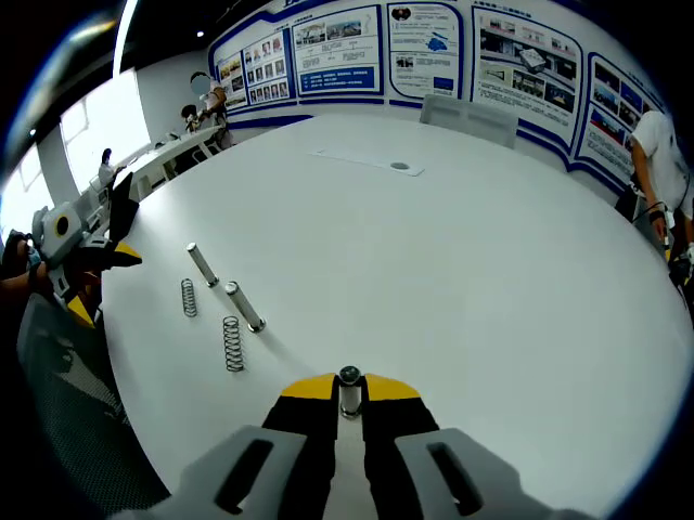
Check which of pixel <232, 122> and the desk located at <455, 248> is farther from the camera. The more distant is pixel <232, 122>.
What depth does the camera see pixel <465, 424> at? It's about 0.13 m away.
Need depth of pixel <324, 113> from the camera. Looks like 2.23 m.
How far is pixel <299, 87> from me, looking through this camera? The camera is 2.10 m from pixel <299, 87>.
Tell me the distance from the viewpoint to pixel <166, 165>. I'd say 2.08 m.
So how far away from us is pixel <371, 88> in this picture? Looks like 1.74 m.
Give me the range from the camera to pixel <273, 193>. It's about 0.37 m away.
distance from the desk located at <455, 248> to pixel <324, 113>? Somewhere around 2.69 m.
